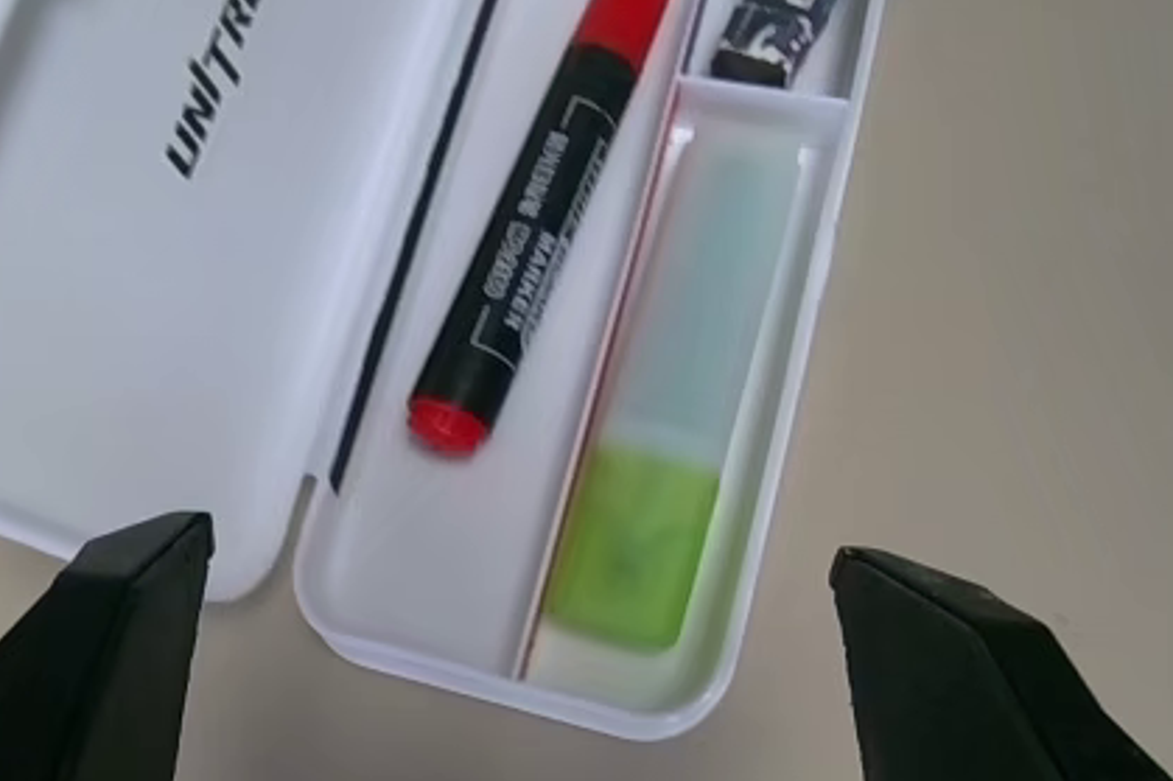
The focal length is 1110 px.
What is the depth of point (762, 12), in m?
0.235
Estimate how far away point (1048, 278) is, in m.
0.223
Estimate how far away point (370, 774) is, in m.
0.214
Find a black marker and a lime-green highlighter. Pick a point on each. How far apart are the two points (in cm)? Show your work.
Black marker: at (454, 410), depth ≈ 21.8 cm
Lime-green highlighter: at (648, 488), depth ≈ 20.9 cm
Difference across the image ≈ 4.0 cm
Depth difference = 21.8 − 20.9 = 0.9 cm
Total distance = √(difference across the image² + depth difference²) = √(4.0² + 0.9²) = 4.1 cm
